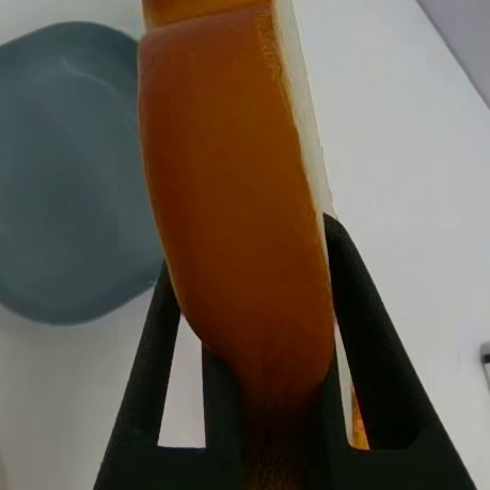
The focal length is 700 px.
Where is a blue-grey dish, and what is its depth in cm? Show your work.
Position in the image: (22, 130)
Opposite edges: (14, 39), (48, 322)
Span in pixels = √((48 − 14)² + (322 − 39)²) = 285 px
True span ≈ 13.5 cm
Distance = focal length × true span ÷ span in pixels = 700 × 13.5 ÷ 285 = 33.2 cm
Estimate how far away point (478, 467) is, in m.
0.378
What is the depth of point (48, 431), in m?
0.312
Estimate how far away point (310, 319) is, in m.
0.083
